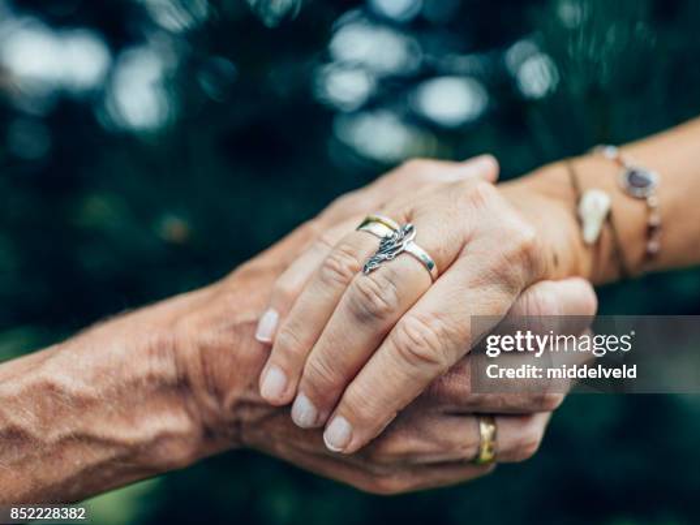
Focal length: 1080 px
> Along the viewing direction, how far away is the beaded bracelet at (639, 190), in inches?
19.1 in
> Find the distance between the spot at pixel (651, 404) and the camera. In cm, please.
52.4 cm
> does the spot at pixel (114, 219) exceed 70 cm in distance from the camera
no
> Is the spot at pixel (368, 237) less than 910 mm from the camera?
yes
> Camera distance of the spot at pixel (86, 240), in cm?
51.7 cm
